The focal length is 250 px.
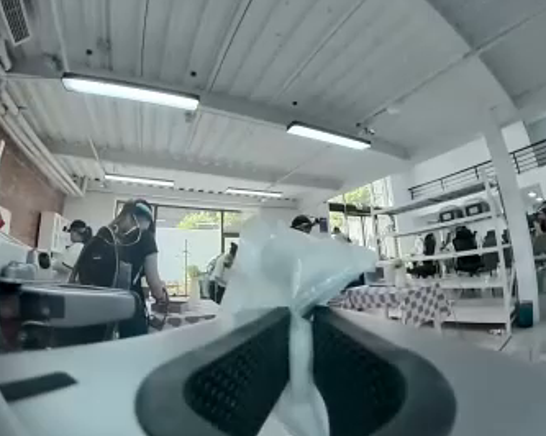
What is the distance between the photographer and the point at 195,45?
184.7cm

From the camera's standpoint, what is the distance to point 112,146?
3.62 metres

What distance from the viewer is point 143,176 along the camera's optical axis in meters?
4.46

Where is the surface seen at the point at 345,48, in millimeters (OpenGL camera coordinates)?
(617, 1520, -1849)

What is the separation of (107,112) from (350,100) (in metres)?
3.01

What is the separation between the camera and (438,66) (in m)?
1.89

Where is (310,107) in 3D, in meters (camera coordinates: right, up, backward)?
(0.432, 1.323, -2.751)

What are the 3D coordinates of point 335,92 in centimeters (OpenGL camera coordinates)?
(67.2, 139.4, -247.4)

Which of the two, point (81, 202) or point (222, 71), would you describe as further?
point (81, 202)

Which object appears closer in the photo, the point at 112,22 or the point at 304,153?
the point at 112,22

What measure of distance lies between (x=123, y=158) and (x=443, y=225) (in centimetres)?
495.1

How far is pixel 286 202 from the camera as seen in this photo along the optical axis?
5.30 metres

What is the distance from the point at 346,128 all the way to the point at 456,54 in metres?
1.73

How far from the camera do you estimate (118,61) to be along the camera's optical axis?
1949mm

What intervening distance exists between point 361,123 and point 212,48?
6.923 feet

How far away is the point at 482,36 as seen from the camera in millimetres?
1406

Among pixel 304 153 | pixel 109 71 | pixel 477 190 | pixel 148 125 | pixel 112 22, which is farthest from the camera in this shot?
pixel 304 153

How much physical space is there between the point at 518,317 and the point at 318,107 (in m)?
3.54

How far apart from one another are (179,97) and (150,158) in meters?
2.32

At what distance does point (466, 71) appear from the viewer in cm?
186.1

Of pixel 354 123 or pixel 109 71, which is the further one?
pixel 354 123

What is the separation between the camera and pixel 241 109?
2584 mm

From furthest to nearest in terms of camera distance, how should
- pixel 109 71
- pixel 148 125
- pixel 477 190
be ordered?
pixel 148 125 > pixel 477 190 > pixel 109 71
